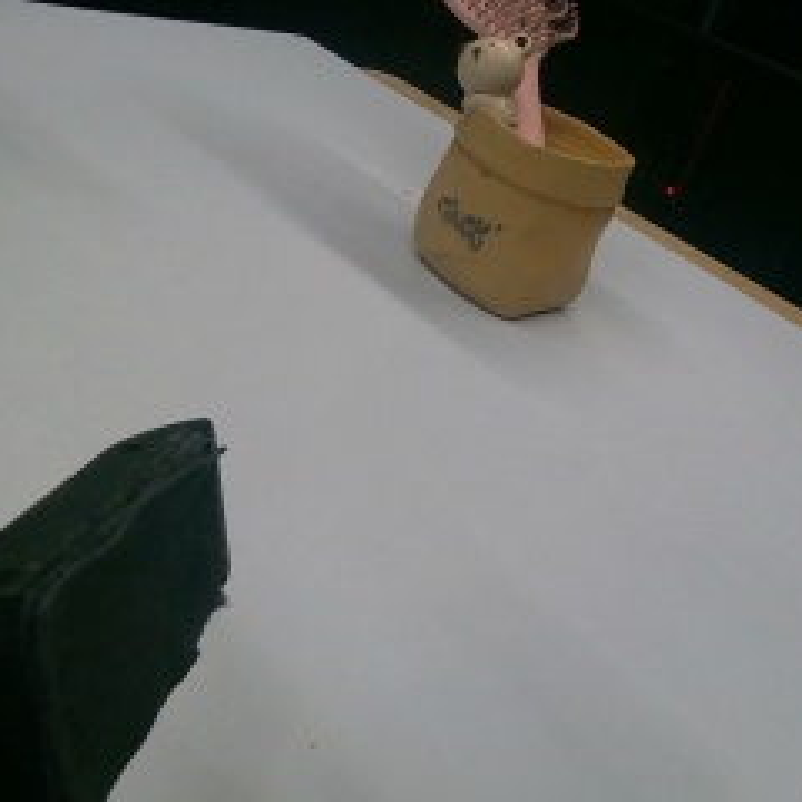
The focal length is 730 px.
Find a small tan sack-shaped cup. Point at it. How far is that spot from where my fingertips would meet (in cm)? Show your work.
Where the fingertips would meet: pixel (543, 443), depth ≈ 11.2 cm
Small tan sack-shaped cup: pixel (519, 202), depth ≈ 29.6 cm
Ahead = object depth - fingertip depth = 29.6 - 11.2 = 18.4 cm
Right of the fingertips ≈ 0.5 cm
Down from the fingertips ≈ -8.7 cm
Total distance = sqrt(ahead^2 + right^2 + down^2) = sqrt(18.4^2 + 0.5^2 + (-8.7)^2) = 20.4 cm
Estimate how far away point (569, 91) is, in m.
1.892
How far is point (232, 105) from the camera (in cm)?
44.8
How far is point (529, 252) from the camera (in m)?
0.306
